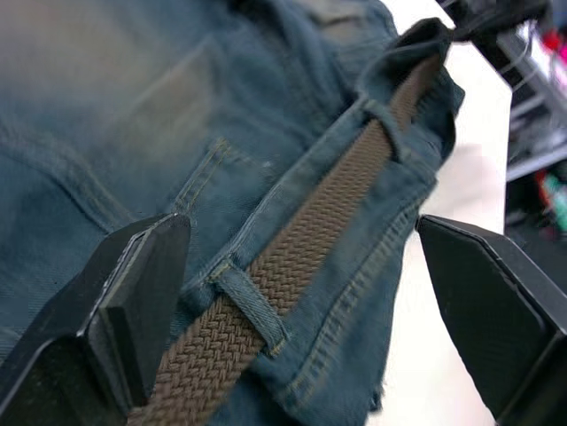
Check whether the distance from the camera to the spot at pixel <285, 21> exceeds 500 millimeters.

nope

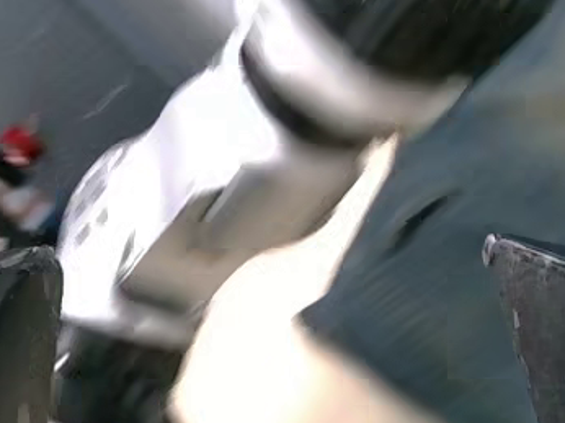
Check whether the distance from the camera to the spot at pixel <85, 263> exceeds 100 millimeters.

yep

